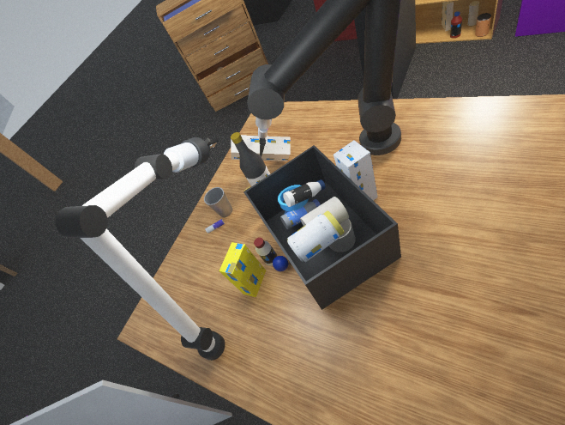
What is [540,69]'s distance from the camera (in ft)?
6.407

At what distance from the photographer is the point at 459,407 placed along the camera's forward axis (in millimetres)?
706

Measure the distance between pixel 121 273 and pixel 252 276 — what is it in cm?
40.4

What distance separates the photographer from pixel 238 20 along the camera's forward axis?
2.455m

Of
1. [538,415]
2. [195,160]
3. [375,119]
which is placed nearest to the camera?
[538,415]

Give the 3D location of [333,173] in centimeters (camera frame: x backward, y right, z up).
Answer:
(-102.5, 15.1, 11.5)

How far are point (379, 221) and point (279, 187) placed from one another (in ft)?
1.115

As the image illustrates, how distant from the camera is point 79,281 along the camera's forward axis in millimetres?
2199

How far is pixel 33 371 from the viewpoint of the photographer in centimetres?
188.8

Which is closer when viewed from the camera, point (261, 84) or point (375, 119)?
point (261, 84)

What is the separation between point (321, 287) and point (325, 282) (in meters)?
0.016

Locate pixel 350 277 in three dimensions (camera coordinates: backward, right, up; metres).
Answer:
(-0.872, 0.174, -0.168)

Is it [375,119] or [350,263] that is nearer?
[350,263]

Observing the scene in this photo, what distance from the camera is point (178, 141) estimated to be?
2759 mm

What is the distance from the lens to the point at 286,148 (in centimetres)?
122.6

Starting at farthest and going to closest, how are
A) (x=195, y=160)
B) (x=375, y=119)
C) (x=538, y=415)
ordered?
(x=375, y=119) → (x=195, y=160) → (x=538, y=415)

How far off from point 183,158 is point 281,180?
1.125ft

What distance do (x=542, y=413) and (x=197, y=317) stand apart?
2.791 feet

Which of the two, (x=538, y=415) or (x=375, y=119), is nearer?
(x=538, y=415)

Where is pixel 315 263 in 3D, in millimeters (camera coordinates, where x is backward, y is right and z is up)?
(-1005, 97, -151)

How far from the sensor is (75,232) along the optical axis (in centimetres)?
56.0

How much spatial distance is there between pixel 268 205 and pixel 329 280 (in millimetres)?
378

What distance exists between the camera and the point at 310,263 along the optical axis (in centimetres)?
100.9
